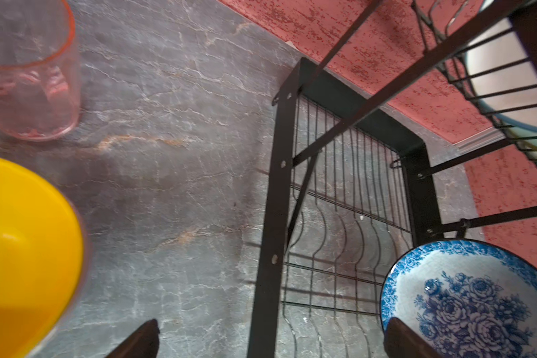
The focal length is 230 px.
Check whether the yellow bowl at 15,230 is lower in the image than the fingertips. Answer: no
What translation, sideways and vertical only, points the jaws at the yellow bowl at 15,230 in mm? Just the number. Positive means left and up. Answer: [+161, +8]
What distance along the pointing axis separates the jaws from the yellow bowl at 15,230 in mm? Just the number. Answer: 63
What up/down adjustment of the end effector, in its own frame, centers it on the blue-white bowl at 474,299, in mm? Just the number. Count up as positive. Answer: -74
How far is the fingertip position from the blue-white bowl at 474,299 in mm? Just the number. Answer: 210
